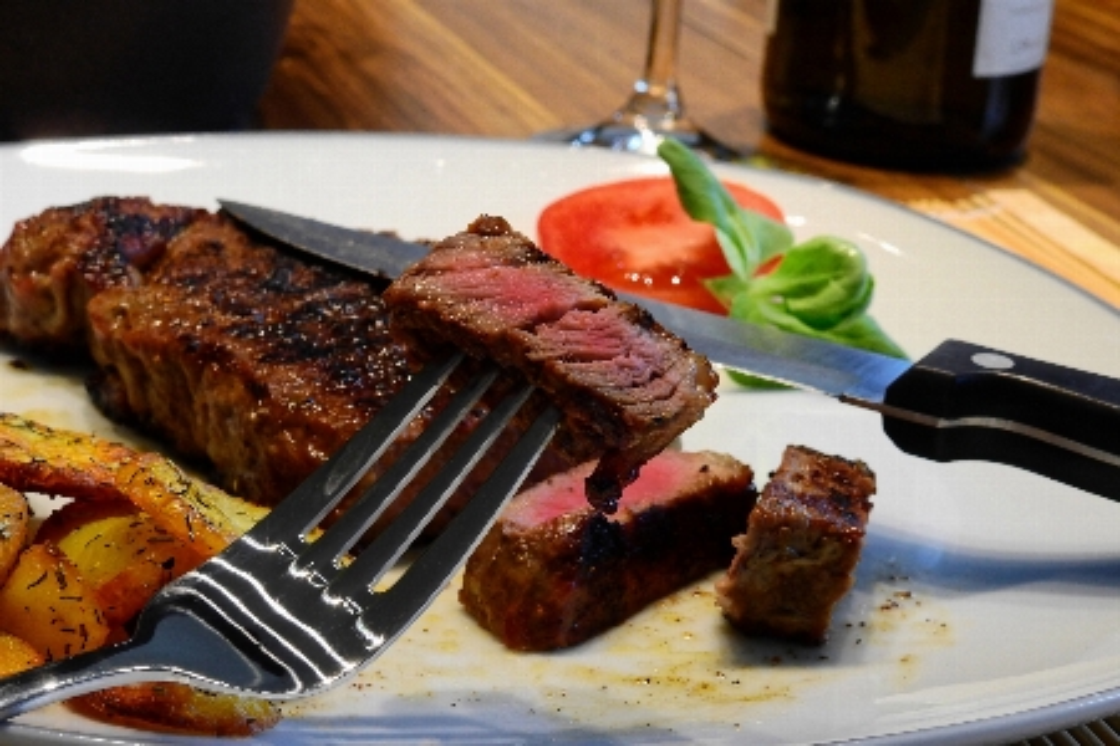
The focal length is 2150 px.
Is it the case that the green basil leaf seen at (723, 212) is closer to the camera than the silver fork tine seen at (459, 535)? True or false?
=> False.
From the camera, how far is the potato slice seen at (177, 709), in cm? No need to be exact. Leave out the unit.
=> 33
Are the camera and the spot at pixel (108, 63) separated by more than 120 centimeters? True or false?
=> False.
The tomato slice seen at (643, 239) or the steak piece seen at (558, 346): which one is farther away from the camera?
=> tomato slice
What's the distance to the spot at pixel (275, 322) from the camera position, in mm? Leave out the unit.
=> 444
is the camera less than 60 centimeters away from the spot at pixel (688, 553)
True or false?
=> True.
